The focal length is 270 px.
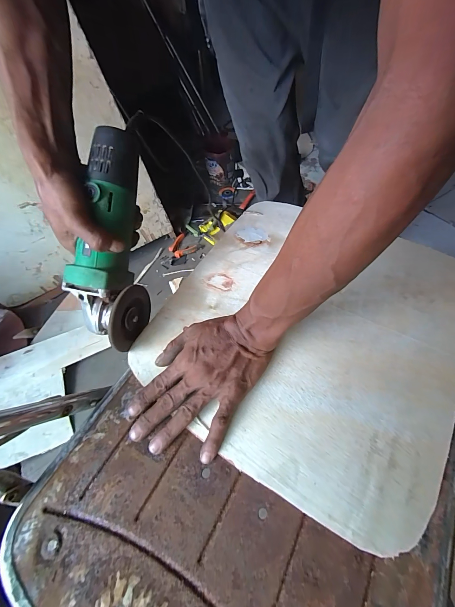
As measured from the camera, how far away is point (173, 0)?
1.239 m

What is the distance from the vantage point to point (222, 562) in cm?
24.1

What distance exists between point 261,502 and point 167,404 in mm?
134

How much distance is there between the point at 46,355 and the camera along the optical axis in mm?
822

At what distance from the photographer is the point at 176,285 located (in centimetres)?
95.0

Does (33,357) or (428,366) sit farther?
(33,357)

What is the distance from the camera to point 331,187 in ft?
0.539

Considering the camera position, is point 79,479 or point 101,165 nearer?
point 79,479

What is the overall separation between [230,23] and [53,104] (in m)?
0.321

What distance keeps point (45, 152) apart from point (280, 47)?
16.65 inches

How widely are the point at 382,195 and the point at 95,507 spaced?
1.198 ft

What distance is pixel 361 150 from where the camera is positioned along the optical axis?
0.142 metres

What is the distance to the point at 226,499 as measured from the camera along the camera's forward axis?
0.874ft

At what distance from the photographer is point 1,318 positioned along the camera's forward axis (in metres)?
0.939

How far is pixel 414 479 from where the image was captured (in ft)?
0.799

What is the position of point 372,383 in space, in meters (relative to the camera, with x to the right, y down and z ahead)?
(0.167, 0.091, 0.296)

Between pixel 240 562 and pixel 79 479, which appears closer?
pixel 240 562

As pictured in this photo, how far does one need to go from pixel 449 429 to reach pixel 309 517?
16.6 cm

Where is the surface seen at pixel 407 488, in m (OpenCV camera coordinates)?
(0.169, 0.171, 0.241)

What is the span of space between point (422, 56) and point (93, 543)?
0.421 m

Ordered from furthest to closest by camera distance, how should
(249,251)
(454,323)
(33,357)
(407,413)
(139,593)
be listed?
(33,357) > (249,251) > (454,323) > (407,413) > (139,593)

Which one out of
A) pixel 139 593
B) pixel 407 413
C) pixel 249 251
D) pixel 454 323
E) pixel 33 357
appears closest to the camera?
pixel 139 593

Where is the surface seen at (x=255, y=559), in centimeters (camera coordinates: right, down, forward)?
(2.6, 22.4, 24.0)
